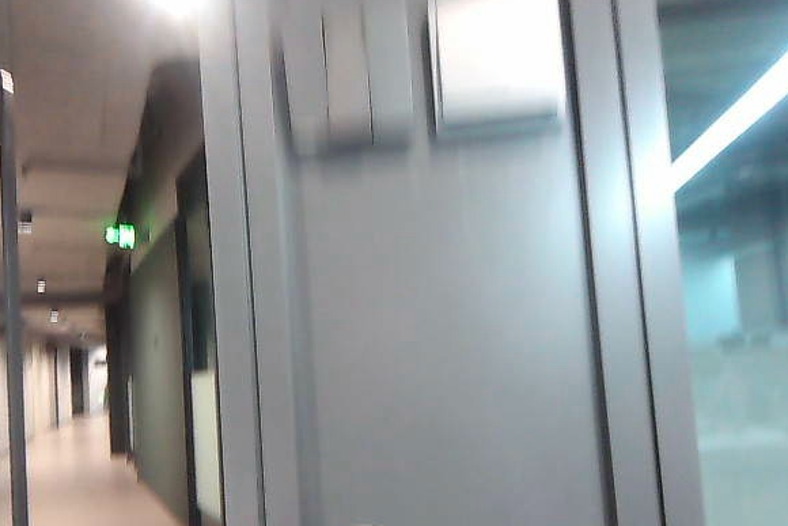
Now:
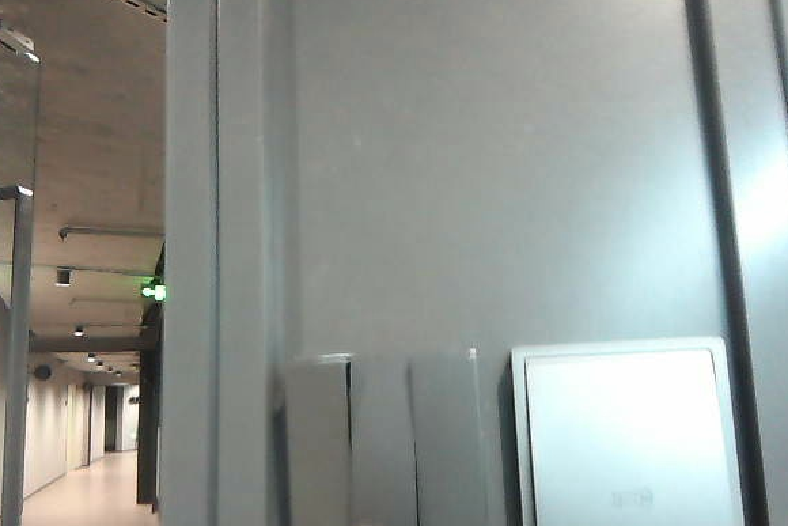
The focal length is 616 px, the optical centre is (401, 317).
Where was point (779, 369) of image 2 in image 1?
[594, 20]
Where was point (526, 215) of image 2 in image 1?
out of view
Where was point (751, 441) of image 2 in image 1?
[578, 66]
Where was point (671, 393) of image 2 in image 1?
[531, 41]
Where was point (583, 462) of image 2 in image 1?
[478, 86]
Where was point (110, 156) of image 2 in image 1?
[74, 81]
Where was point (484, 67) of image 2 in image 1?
out of view
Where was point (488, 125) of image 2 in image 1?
out of view
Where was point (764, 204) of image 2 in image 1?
out of view
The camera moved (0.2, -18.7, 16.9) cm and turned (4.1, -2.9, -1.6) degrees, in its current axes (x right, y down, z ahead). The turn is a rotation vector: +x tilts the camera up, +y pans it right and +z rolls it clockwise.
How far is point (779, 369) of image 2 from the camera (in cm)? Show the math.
Same point in image 1: (594, 20)
Lens distortion: small
With the camera's turn undone = (594, 20) rotated by (-4.1, 2.9, 1.6) degrees = (630, 74)
Shift in y = 74 - 369 = -295 px
Pixels from centre = 74 - 317 = -243 px
Depth = (focal length * move down - pixels from centre * move ahead) / shift = (616 * (-18.7) - (-243) * 16.9) / (-295) = (-11519.2 - (-4106.7)) / (-295) = -7412.5 / (-295) = 25.1 cm
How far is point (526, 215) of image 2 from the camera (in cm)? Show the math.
Same point in image 1: out of view, so can't triangulate
Estimated depth: about 29.2 cm
